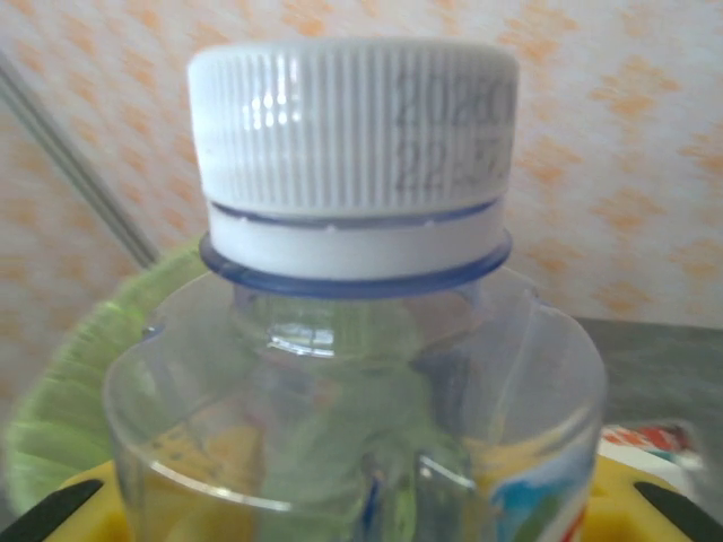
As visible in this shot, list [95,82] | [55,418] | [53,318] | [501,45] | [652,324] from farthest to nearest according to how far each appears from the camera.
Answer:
[53,318] → [95,82] → [652,324] → [501,45] → [55,418]

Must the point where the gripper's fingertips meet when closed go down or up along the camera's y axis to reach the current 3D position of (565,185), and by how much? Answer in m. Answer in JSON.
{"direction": "up", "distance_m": 0.119}

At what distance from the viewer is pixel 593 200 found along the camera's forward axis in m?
0.448

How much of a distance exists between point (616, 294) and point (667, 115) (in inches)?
8.56

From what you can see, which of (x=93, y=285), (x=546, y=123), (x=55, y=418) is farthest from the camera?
(x=93, y=285)

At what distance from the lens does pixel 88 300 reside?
0.837 metres

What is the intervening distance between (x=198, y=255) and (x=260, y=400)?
32.4 centimetres

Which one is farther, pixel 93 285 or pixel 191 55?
pixel 93 285

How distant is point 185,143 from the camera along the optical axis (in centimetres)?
64.9

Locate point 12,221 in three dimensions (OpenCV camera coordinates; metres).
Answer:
(-0.587, -0.076, 0.727)

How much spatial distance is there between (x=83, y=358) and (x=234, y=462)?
35.7 centimetres

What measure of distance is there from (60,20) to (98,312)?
1.499ft

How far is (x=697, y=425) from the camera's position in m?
0.421

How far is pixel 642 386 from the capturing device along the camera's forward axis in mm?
464

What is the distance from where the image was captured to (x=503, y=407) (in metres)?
0.139

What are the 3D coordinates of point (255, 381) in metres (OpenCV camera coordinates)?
(-0.030, 0.031, 0.120)

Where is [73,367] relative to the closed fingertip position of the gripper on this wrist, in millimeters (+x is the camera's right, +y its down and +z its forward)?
(-233, 45, 255)

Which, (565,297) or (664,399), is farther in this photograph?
(565,297)

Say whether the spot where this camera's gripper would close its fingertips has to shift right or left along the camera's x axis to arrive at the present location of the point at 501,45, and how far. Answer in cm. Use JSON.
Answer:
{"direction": "right", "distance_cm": 11.9}

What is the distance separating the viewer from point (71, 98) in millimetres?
686

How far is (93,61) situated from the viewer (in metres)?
0.612

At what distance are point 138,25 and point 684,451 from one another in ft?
2.354

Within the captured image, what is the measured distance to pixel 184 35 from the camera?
51.8cm

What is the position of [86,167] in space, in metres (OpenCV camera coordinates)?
(-0.508, -0.181, 0.795)

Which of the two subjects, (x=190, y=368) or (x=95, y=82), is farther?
(x=95, y=82)

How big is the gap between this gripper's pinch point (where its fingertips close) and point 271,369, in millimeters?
41

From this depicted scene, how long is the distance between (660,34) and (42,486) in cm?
52.4
